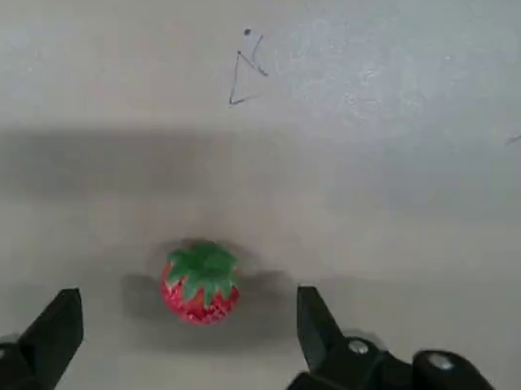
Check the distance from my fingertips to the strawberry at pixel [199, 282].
1.1 centimetres

